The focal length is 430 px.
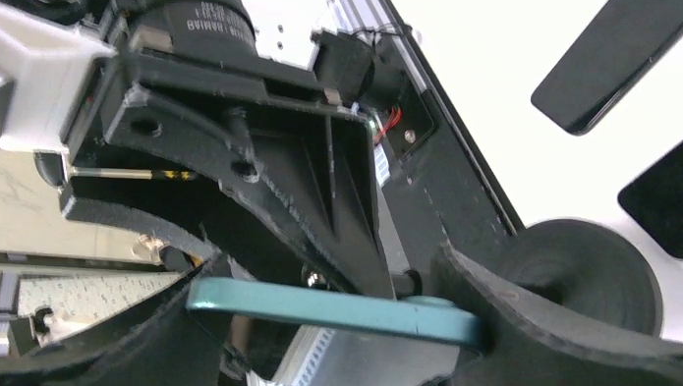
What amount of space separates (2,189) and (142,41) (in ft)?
7.726

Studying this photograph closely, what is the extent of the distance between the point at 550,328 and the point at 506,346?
0.040 feet

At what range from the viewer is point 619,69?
1.190 feet

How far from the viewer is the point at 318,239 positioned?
0.160 meters

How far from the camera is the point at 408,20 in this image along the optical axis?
1.999ft

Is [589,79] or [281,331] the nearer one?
[281,331]

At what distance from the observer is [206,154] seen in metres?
0.141

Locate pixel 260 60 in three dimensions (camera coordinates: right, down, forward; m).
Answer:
(-0.033, -0.054, 0.174)

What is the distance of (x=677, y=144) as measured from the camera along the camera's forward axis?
320 millimetres

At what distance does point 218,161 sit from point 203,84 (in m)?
0.026

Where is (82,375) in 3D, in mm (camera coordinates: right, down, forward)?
(-38, 26, 60)

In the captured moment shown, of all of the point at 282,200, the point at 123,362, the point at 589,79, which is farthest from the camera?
the point at 589,79

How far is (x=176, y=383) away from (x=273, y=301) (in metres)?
0.029

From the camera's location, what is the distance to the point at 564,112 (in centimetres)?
39.5

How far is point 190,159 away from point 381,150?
0.457 m

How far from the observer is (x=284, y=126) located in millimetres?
168

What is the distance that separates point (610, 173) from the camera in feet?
1.166

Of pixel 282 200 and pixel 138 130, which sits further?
pixel 282 200

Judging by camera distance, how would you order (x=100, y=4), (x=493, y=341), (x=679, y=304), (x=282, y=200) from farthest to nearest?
(x=679, y=304) > (x=100, y=4) > (x=282, y=200) > (x=493, y=341)

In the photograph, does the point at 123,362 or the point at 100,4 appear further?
the point at 100,4

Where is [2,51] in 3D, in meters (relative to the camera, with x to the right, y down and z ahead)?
(-0.103, -0.043, 0.127)

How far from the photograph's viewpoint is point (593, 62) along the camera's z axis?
38.2 centimetres

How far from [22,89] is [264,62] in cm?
8.4
